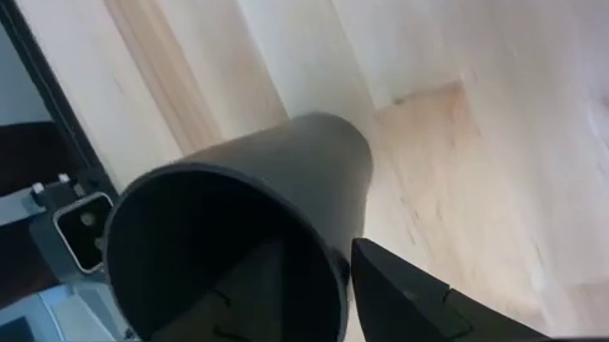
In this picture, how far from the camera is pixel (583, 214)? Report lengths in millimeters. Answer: about 202 millimeters
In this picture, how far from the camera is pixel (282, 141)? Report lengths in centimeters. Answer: about 14.9 centimeters
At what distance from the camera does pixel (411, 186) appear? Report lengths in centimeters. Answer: about 22.2 centimeters
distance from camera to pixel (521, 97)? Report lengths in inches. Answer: about 7.7 inches
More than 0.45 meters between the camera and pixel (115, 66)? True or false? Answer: false
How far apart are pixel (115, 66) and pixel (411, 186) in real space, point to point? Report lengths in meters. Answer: about 0.195 meters
